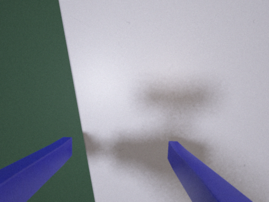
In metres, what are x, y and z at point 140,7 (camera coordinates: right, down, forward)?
(0.007, -0.099, 0.168)

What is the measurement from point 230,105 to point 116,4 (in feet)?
0.538

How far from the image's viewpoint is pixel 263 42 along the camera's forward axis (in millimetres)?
172

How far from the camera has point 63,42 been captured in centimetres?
103.4

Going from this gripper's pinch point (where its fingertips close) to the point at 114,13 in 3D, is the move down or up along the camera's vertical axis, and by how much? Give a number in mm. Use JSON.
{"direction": "up", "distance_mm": 137}

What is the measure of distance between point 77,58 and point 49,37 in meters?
1.053

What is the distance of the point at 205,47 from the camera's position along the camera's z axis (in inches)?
6.75

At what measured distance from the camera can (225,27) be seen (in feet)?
0.558

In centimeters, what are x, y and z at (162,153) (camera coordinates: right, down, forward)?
(3.2, 5.9, 17.9)

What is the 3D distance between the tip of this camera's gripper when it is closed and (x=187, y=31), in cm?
13.9

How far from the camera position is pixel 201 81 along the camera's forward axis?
17.4cm

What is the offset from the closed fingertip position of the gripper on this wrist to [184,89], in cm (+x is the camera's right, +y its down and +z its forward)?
(6.8, -5.8, 2.4)

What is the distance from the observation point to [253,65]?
17.3cm

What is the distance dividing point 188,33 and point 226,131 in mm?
116

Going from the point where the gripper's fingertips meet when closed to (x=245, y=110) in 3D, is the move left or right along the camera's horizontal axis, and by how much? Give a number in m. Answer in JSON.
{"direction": "right", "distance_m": 0.137}

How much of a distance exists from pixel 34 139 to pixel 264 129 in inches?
48.87

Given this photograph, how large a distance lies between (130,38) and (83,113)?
0.313ft

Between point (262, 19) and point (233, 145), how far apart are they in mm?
139

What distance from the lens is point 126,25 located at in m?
0.169

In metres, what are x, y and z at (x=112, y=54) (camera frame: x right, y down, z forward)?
(-0.023, -0.050, 0.171)

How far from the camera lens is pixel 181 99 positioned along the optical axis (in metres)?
0.175

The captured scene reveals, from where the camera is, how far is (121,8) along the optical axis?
0.168 meters
